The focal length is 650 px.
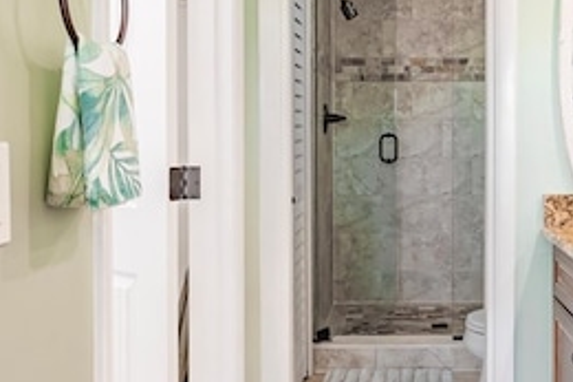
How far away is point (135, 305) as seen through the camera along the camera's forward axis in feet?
6.16

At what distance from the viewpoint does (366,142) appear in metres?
4.27

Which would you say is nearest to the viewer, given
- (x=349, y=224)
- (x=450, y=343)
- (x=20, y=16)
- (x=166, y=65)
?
(x=20, y=16)

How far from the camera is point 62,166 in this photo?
948 mm

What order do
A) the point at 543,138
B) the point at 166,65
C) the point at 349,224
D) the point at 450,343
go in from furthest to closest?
the point at 349,224 > the point at 450,343 > the point at 543,138 > the point at 166,65

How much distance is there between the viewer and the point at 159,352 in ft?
6.09

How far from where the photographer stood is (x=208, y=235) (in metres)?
1.89

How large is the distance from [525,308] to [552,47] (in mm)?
892

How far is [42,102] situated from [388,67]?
3.45 metres

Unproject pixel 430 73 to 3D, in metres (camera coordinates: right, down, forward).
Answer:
(0.96, -0.78, 4.16)

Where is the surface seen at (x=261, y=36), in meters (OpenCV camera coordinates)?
(-0.07, -0.52, 2.17)

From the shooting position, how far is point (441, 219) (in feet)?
14.0

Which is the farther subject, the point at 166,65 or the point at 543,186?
the point at 543,186

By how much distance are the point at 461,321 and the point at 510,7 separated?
7.94 ft

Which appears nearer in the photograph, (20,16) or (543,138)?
(20,16)

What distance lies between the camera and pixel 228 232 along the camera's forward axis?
190 cm

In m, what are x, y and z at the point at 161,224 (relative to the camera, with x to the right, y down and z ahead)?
(-0.31, 0.08, 1.81)

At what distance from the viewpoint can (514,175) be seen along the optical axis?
2088 mm

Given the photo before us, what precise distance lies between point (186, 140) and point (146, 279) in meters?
0.40

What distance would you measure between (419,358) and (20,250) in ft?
9.05

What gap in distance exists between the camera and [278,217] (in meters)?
2.26

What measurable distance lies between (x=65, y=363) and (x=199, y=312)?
92 cm

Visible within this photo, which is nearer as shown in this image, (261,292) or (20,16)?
(20,16)
